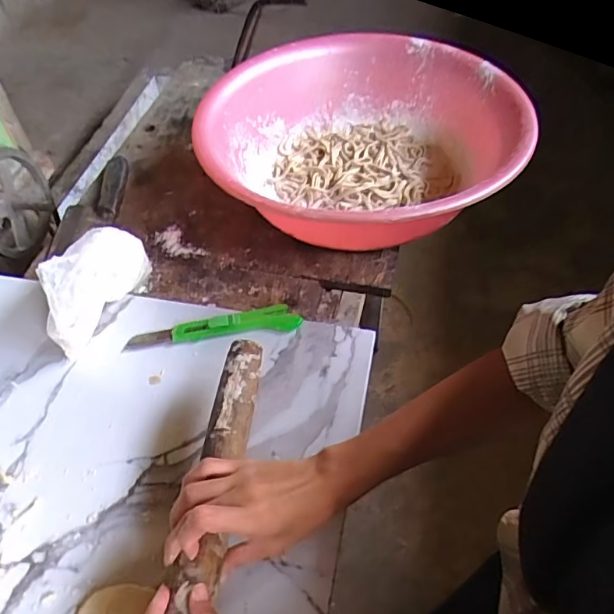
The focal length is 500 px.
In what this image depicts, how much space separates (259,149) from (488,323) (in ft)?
4.02

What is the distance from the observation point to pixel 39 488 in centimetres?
46.2

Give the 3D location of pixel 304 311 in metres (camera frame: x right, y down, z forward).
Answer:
(-0.003, 0.005, 0.588)

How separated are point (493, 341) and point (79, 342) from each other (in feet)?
4.73

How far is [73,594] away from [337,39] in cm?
76.7

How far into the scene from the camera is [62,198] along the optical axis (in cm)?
178.9

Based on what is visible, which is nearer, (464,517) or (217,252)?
(217,252)

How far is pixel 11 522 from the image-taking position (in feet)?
1.46

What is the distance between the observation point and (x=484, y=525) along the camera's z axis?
1.21 m

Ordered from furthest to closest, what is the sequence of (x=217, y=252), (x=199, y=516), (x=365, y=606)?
(x=365, y=606) → (x=217, y=252) → (x=199, y=516)

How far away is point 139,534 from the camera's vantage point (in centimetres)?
43.3

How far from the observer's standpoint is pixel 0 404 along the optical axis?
520 mm

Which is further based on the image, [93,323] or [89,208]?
[89,208]

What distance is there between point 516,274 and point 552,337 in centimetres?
155.5

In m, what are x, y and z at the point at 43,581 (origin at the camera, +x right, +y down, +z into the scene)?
(-0.218, 0.227, 0.415)

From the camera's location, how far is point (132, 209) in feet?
2.36

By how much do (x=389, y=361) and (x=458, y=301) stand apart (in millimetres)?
351

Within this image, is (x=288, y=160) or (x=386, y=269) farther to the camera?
(x=288, y=160)

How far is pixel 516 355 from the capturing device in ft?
1.28

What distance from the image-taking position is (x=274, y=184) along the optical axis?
728mm

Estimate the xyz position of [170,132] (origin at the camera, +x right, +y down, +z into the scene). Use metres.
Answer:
(-0.230, -0.294, 0.843)

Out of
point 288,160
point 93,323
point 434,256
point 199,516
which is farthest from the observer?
point 434,256

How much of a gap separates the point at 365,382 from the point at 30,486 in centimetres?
33.3
